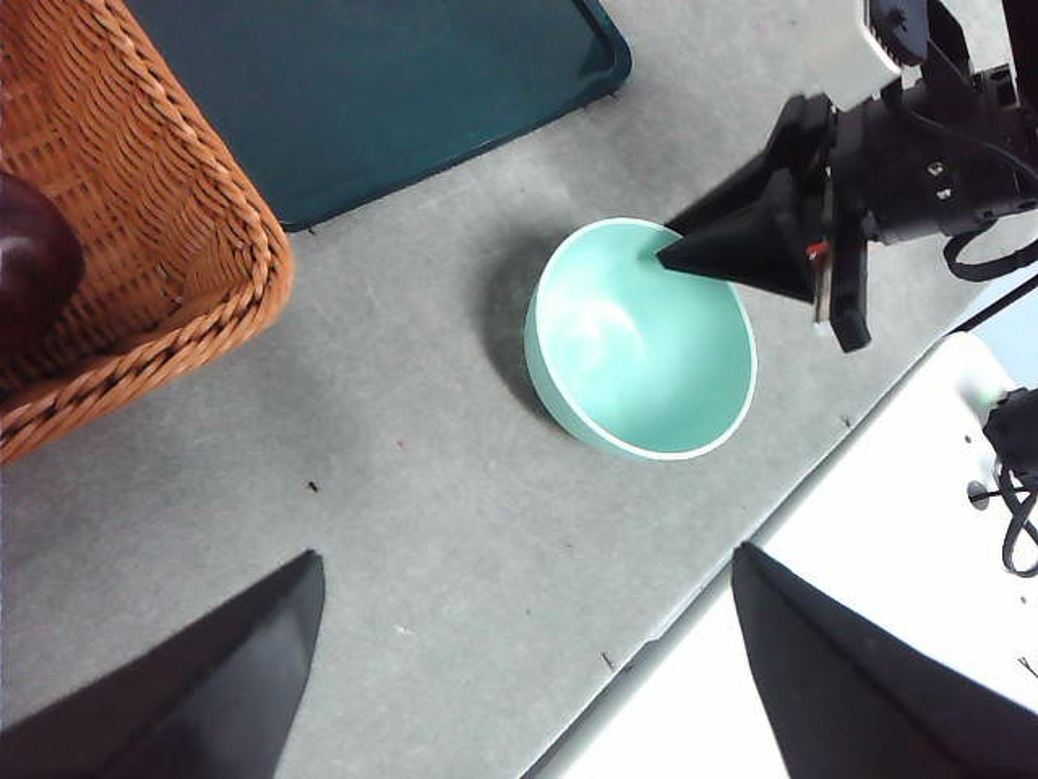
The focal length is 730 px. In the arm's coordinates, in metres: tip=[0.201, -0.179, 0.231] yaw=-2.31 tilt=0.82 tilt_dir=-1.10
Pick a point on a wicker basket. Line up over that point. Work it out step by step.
Wicker basket: pixel (188, 260)
Spot straight below the gripper: (354, 648)
Offset right in the image ≈ -0.085 m
Offset up in the image ≈ 0.144 m
Image right, in the arm's axes = (cos(yaw), sin(yaw)) = (cos(-2.31), sin(-2.31)) = (-0.674, -0.739)
Image up, in the arm's axes = (-sin(yaw), cos(yaw)) = (0.739, -0.674)
Move = offset right × image right + offset up × image up = -0.085 × (-0.674, -0.739) + 0.144 × (0.739, -0.674) = (0.164, -0.034) m
Target = tip + move = (0.201, -0.179) + (0.164, -0.034) = (0.365, -0.213) m
Distance to move = √(0.164² + (-0.034)²) = 0.167 m
Lined up before moving (within 0.02 m)? 0.167 ≥ 0.02, so no
